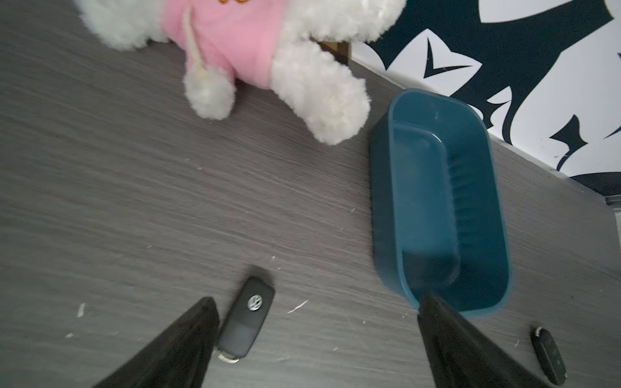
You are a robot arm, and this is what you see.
Prompt: the black car key at (246, 316) how wide
[cm] No need to be exact.
Response: 3 cm

Prompt: Length of the straight line joining the white plush bear at (244, 39) and the black car key at (246, 316) in cm? No need to be exact.
Response: 24 cm

Prompt: Please tell me the depth of the black car key at (246, 316) as seen from the camera. [cm] No need to be exact.
Response: 21 cm

